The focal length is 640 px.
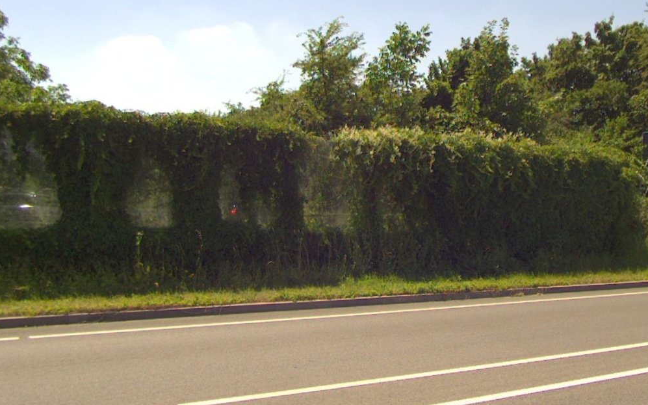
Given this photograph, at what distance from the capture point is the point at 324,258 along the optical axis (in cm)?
1328

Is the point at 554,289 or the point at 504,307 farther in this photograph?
the point at 554,289

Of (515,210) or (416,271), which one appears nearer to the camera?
(416,271)

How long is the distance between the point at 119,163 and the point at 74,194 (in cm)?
98

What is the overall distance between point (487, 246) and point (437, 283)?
4060 mm

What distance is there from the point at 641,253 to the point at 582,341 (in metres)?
12.2

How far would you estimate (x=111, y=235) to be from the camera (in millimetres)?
11709

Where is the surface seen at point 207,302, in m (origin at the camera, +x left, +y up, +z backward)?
(1.73, -1.43, -9.53)

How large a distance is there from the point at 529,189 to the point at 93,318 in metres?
11.8

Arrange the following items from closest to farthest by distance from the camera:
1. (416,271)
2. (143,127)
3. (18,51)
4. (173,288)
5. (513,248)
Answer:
1. (173,288)
2. (143,127)
3. (416,271)
4. (513,248)
5. (18,51)

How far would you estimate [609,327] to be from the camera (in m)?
8.45

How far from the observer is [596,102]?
89.1 feet

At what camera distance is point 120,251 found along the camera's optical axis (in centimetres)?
1179

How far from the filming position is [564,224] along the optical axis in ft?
56.6

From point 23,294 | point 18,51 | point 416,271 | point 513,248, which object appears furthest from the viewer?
point 18,51

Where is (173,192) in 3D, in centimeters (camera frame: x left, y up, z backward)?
(290, 18, -1242)

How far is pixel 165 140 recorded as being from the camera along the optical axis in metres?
12.4

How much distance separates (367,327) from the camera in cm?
835

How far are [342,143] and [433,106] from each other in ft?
36.0

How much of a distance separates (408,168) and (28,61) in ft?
67.8

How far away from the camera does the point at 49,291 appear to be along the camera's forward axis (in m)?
9.80

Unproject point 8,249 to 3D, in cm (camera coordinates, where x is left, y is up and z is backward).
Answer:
(539, -78, -1111)
